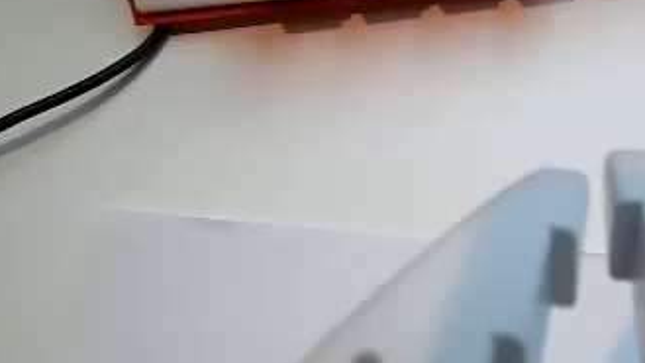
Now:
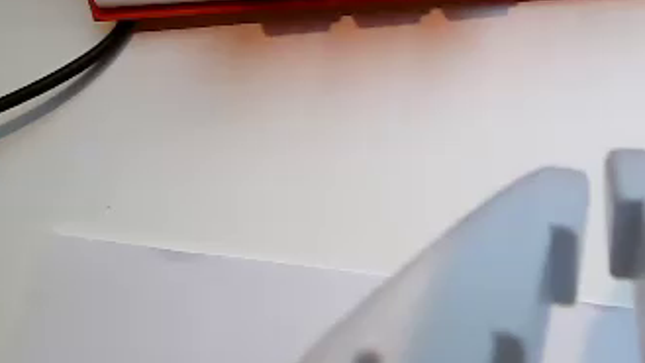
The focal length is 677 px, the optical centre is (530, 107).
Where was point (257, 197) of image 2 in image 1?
[283, 172]
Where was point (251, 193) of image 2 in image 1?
[278, 168]
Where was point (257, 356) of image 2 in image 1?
[289, 306]
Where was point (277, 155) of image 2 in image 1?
[299, 136]
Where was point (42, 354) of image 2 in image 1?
[99, 312]
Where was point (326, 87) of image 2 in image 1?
[340, 76]
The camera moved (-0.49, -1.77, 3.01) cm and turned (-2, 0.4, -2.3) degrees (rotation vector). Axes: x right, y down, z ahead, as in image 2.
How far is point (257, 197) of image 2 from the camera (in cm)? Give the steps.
Match in image 1: (283, 172)
Lens distortion: small
With the camera's turn undone = (283, 172) rotated by (2, -0.4, 2.3) degrees = (276, 138)
Shift in y = 138 − 197 = -59 px
Pixels from centre = 138 − 107 = 31 px
Depth = (focal length × move down − pixels from centre × move ahead) ÷ shift = (677 × (-1.77) − 31 × 3.01) ÷ (-59) = (-1198.29 − 93.31) ÷ (-59) = -1291.6 ÷ (-59) = 21.9 cm
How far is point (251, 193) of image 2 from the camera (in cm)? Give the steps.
Match in image 1: (278, 168)
Lens distortion: small
With the camera's turn undone = (278, 168) rotated by (2, -0.4, 2.3) degrees = (271, 134)
Shift in y = 134 − 193 = -59 px
Pixels from centre = 134 − 107 = 27 px
Depth = (focal length × move down − pixels from centre × move ahead) ÷ shift = (677 × (-1.77) − 27 × 3.01) ÷ (-59) = (-1198.29 − 81.27) ÷ (-59) = -1279.56 ÷ (-59) = 21.7 cm
